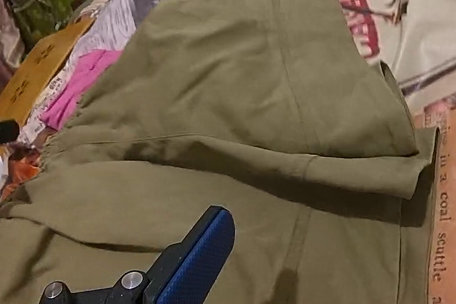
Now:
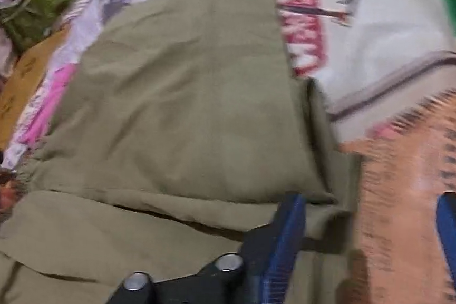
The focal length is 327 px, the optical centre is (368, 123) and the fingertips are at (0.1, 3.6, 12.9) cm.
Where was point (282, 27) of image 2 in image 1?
[340, 20]
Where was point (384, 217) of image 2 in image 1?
[441, 174]
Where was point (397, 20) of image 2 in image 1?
[444, 20]
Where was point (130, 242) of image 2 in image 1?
[195, 196]
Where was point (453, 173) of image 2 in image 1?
out of view
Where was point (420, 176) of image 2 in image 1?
out of view
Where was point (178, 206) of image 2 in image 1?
[256, 157]
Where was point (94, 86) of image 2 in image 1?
[159, 46]
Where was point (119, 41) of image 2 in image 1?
[187, 12]
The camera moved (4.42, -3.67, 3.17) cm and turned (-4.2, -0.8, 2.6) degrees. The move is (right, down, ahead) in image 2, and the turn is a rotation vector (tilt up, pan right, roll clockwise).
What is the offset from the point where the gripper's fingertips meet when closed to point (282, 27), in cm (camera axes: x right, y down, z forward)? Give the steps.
Match in image 1: (340, 20)
Lens distortion: small
Corrected for the turn = (340, 20) rotated by (4.2, 0.8, -2.6) degrees = (339, -6)
Parallax in x = 339 - 282 = 57 px
Pixels from centre = 339 - 368 = -29 px
Depth = (focal length · move right - pixels from centre · move ahead) / parallax = (327 · 4.42 - (-29) · 3.17) / 57 = (1445.34 - (-91.93)) / 57 = 1537.27 / 57 = 27.0 cm
Right of the camera ≈ -7.5 cm
Down from the camera ≈ -8.5 cm
Offset = (right, down, depth) - fingertips = (-7.5, -8.5, 27.0) - (0.1, 3.6, 12.9) = (-7.6, -12.1, 14.1) cm
If I closed now, would that point be between the fingertips? no
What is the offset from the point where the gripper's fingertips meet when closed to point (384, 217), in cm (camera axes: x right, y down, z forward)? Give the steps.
Match in image 1: (441, 174)
Lens distortion: small
Corrected for the turn = (441, 174) rotated by (4.2, 0.8, -2.6) degrees = (447, 146)
Parallax in y = 146 - 217 = -71 px
Pixels from centre = 146 - 123 = 23 px
Depth = (focal length · move down - pixels from centre · move ahead) / parallax = (327 · (-3.67) - 23 · 3.17) / (-71) = (-1200.09 - 72.91) / (-71) = -1273 / (-71) = 17.9 cm
Right of the camera ≈ 0.9 cm
Down from the camera ≈ 5.3 cm
Offset = (right, down, depth) - fingertips = (0.9, 5.3, 17.9) - (0.1, 3.6, 12.9) = (0.8, 1.7, 5.0) cm
If I closed now, would that point be between the fingertips? no
